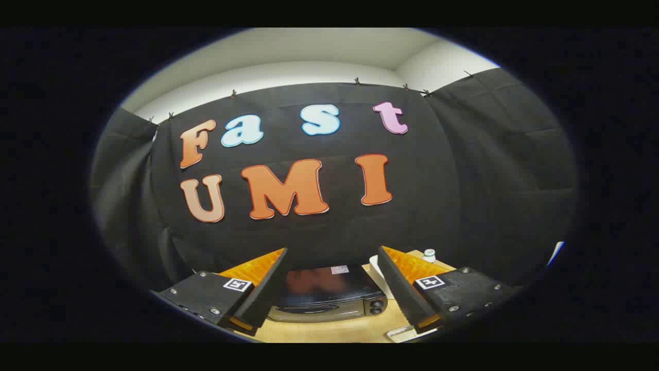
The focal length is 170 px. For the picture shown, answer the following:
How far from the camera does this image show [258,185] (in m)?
0.75

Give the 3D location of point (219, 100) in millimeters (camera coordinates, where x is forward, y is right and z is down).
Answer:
(689, -697, -644)

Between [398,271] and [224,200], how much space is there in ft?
2.88

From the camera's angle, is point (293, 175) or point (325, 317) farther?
point (293, 175)

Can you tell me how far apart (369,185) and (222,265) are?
991mm

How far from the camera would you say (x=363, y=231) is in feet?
2.70

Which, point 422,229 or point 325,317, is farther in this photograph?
point 422,229

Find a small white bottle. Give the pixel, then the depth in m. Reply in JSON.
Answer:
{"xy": [429, 255], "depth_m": 0.467}

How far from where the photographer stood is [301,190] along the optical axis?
2.559 feet

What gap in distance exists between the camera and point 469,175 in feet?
2.69

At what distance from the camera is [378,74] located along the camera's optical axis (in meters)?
1.27

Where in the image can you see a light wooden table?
[329,332]

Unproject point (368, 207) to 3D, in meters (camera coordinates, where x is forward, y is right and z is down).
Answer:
(0.824, 0.174, 0.086)

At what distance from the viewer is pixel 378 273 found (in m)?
0.48

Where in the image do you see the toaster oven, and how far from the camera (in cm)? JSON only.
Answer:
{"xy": [329, 296], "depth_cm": 34.1}

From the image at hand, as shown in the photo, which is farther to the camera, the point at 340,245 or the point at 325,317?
the point at 340,245

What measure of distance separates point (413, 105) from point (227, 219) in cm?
133.9

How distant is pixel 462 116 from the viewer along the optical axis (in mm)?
776

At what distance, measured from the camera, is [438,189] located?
88.0cm

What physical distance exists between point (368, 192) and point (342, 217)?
0.19 m
